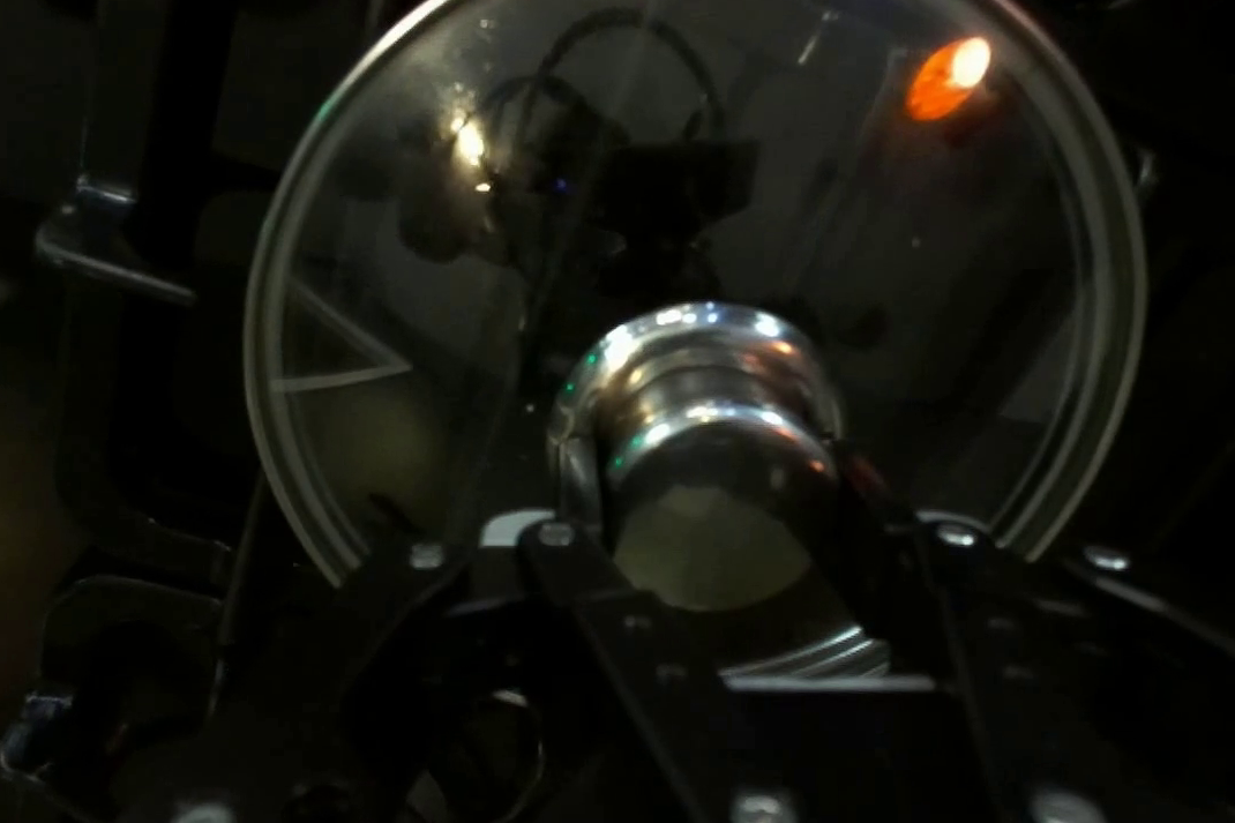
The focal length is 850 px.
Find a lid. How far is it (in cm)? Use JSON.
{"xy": [591, 157], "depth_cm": 17.8}
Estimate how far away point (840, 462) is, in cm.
15.5
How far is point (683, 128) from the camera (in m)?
0.175
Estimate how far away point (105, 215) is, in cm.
21.2
